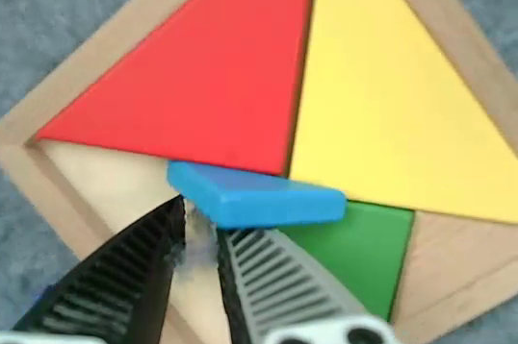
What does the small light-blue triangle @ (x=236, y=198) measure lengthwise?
1.7 in end to end.
